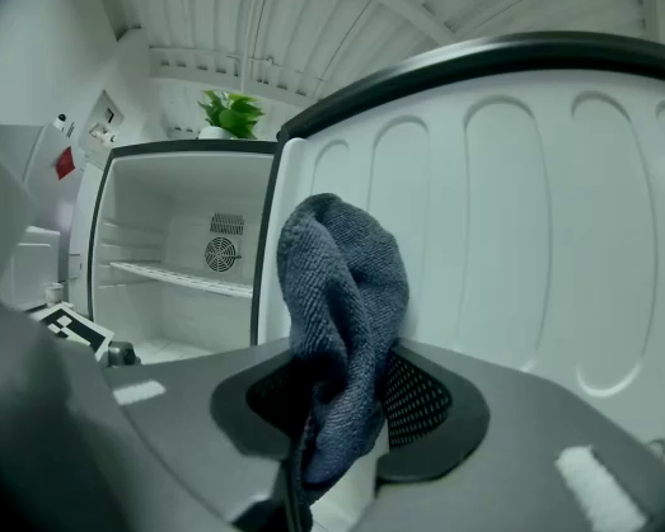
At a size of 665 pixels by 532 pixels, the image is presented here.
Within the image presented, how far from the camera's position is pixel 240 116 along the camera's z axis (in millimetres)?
307

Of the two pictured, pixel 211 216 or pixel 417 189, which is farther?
pixel 211 216

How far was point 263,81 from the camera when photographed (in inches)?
63.03

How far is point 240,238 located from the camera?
44.2 cm

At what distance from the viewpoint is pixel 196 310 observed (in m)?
0.45

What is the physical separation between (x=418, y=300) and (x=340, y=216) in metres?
0.06

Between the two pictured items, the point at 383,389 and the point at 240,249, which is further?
the point at 240,249

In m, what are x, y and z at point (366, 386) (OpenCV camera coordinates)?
(0.014, 0.054, 0.079)

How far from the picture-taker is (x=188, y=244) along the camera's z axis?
437 mm

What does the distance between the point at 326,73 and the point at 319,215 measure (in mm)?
2382

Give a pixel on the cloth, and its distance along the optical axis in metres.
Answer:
(343, 297), 0.077 metres

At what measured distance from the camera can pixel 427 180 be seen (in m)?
0.09

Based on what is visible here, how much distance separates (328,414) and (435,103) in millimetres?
180

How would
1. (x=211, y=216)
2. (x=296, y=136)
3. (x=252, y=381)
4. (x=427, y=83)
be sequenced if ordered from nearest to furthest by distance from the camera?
(x=252, y=381), (x=427, y=83), (x=296, y=136), (x=211, y=216)

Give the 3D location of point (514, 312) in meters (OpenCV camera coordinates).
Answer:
(0.081, 0.024, 0.065)

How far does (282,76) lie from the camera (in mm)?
1519

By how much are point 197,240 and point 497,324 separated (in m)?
0.56

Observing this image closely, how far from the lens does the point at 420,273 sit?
0.10 meters
